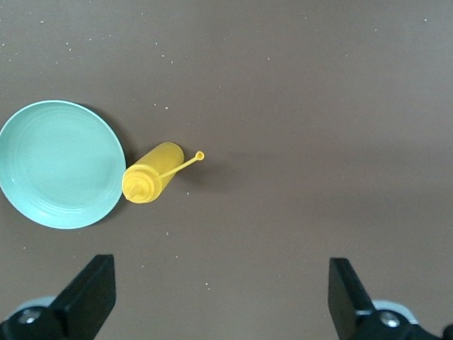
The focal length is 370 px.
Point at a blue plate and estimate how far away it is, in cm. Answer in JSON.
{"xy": [59, 154], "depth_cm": 55.9}
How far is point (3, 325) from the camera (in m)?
0.104
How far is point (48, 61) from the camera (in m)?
0.541
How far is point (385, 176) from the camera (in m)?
0.562
